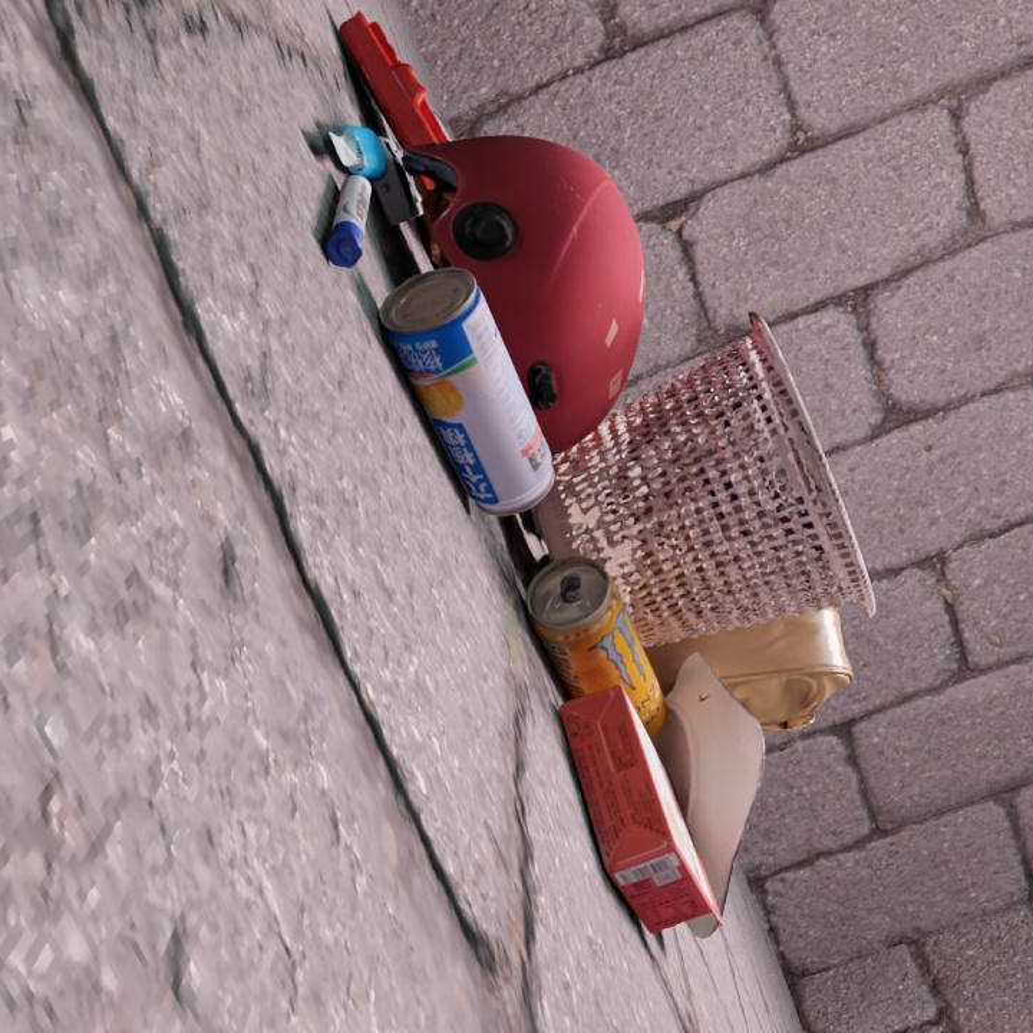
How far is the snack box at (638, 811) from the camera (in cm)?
79.5
